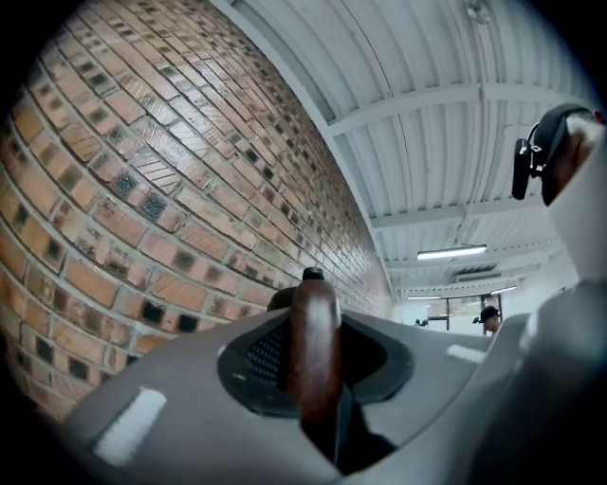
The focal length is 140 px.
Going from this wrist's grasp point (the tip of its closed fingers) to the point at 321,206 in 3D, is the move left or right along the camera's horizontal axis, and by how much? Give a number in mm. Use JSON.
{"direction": "right", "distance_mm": 67}

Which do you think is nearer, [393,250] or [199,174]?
[199,174]

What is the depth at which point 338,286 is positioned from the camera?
0.80m

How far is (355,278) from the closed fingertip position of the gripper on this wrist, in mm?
1051

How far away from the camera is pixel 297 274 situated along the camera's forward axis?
523 millimetres

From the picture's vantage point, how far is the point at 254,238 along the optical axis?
0.39 meters

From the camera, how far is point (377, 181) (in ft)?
5.10

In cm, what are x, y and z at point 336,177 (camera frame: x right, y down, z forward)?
(21.1, -46.1, 96.3)

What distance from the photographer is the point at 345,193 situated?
3.564 ft

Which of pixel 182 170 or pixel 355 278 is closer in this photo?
pixel 182 170

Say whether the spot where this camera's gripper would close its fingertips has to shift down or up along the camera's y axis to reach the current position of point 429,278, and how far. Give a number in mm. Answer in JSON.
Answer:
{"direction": "down", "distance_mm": 1036}

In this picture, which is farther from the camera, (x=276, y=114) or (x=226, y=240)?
(x=276, y=114)

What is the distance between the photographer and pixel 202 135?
0.27 m

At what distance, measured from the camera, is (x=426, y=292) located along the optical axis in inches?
166.00

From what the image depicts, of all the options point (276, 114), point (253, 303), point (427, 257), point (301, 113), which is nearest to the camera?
point (253, 303)

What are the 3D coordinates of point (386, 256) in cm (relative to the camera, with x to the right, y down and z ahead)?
(184.3, 32.8, 306.5)

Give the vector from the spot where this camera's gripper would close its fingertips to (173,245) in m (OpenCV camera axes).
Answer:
(-0.271, -0.046, 0.113)

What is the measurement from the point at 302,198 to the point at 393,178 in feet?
4.75

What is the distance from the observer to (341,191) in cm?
102.3

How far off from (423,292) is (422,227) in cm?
391.0

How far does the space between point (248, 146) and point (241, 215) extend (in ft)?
0.76

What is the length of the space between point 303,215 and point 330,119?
1173 millimetres

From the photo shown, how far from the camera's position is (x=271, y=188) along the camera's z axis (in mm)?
458

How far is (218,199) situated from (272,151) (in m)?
0.30

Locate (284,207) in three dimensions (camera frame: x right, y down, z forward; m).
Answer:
(-0.080, -0.122, 0.500)

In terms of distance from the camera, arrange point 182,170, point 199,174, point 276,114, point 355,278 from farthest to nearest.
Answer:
point 355,278
point 276,114
point 199,174
point 182,170

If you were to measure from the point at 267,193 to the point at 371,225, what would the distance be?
1.72 meters
